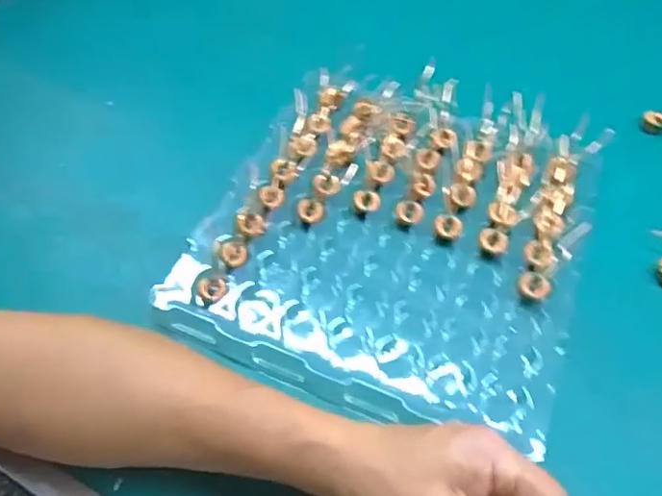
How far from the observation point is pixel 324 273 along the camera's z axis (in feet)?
1.399

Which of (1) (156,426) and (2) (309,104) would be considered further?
(2) (309,104)

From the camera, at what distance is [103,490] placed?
0.338 metres

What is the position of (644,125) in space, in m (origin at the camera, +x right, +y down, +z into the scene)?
(0.300, -0.117, 0.509)

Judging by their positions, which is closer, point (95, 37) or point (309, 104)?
point (309, 104)

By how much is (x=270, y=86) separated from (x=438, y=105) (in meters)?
0.437

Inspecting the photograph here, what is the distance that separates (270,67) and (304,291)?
0.547 m

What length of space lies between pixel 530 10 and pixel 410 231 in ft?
2.330

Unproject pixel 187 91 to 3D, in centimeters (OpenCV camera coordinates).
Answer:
(-21.5, -23.4, 81.0)

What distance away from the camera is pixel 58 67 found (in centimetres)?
71.0

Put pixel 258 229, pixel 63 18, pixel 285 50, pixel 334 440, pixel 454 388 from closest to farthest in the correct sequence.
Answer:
pixel 334 440 < pixel 454 388 < pixel 258 229 < pixel 63 18 < pixel 285 50

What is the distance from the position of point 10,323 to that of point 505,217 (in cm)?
35.6

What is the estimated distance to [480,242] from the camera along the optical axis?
0.426 metres

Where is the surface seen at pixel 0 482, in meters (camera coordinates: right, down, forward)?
(-0.577, 0.410, 0.950)

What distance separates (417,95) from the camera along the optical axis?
495mm

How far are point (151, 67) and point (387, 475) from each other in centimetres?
68.3

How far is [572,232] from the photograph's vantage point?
0.414 meters

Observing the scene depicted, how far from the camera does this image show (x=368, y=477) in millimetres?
276

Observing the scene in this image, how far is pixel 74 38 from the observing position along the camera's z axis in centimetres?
70.8

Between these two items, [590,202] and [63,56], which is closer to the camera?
[590,202]

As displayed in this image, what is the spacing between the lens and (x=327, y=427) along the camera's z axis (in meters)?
0.302

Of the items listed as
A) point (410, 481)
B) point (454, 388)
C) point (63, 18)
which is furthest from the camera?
point (63, 18)

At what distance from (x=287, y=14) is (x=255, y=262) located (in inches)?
22.50
